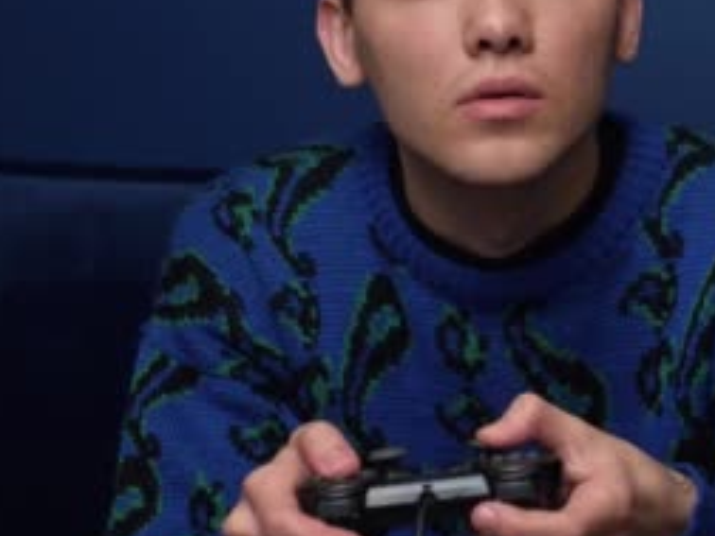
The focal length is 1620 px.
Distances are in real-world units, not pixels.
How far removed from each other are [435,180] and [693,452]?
0.85ft

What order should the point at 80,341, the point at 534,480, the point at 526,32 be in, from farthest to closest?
the point at 80,341 > the point at 526,32 > the point at 534,480

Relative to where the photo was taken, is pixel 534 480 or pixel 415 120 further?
pixel 415 120

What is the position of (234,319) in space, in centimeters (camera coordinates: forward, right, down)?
(115, -9, 4)

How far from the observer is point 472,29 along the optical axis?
995 millimetres

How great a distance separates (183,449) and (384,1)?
0.33 metres

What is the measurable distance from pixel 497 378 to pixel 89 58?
1.66 metres

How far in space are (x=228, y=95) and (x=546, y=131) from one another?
1642mm

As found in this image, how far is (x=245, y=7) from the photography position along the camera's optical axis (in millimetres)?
2546

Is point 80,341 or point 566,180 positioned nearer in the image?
point 566,180

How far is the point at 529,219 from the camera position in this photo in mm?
1102

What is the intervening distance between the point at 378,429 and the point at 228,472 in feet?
0.38

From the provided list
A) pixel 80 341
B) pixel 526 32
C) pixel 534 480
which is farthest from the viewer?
pixel 80 341

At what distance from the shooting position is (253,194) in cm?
120

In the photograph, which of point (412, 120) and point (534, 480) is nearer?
point (534, 480)

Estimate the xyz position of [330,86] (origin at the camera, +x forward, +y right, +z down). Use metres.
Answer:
(2.52, -0.04, -0.28)

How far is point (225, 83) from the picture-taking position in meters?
2.58

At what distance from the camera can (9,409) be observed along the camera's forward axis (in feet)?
5.29

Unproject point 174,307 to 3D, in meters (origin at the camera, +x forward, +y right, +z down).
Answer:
(1.17, -0.13, 0.03)

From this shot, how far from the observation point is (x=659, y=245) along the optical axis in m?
1.11

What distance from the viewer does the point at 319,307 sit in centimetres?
115

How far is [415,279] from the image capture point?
1.12 m

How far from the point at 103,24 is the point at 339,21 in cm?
154
